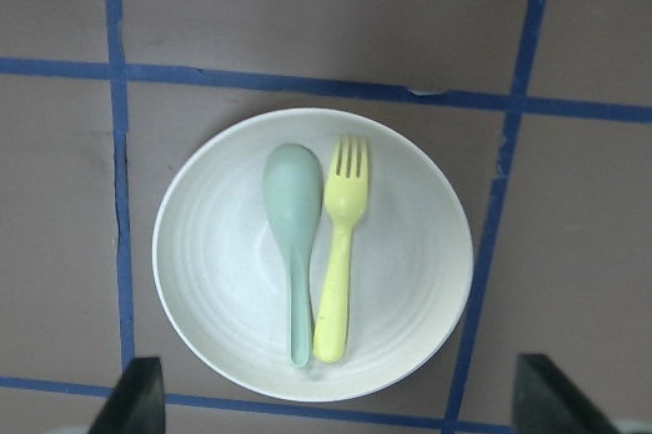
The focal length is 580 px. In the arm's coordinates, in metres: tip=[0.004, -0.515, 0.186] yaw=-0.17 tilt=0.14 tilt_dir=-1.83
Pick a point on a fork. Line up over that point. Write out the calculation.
Fork: pixel (344, 192)
Where the gripper would land: (325, 170)
Error right in the picture ≈ 0.011 m
Error up in the picture ≈ -0.010 m
Picture right, in the arm's axes = (cos(yaw), sin(yaw)) = (cos(-0.17), sin(-0.17)) = (0.986, -0.169)
Picture up, in the arm's axes = (-sin(yaw), cos(yaw)) = (0.169, 0.986)
Move = error right × picture right + error up × picture up = 0.011 × (0.986, -0.169) + (-0.010) × (0.169, 0.986) = (0.009, -0.012) m
Goal = tip + move = (0.004, -0.515) + (0.009, -0.012) = (0.013, -0.527) m
Distance to move = √(0.009² + (-0.012)²) = 0.015 m
Lined up to begin with (within 0.02 m)? 0.015 < 0.02, so yes
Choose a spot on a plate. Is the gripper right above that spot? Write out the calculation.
Plate: pixel (216, 263)
Where the gripper would land: (325, 170)
Error right in the picture ≈ -0.071 m
Error up in the picture ≈ -0.062 m
Picture right, in the arm's axes = (cos(yaw), sin(yaw)) = (cos(-0.17), sin(-0.17)) = (0.986, -0.169)
Picture up, in the arm's axes = (-sin(yaw), cos(yaw)) = (0.169, 0.986)
Move = error right × picture right + error up × picture up = -0.071 × (0.986, -0.169) + (-0.062) × (0.169, 0.986) = (-0.080, -0.049) m
Goal = tip + move = (0.004, -0.515) + (-0.080, -0.049) = (-0.076, -0.564) m
Distance to move = √((-0.080)² + (-0.049)²) = 0.094 m
Lined up (within 0.02 m)? 0.094 ≥ 0.02, so no
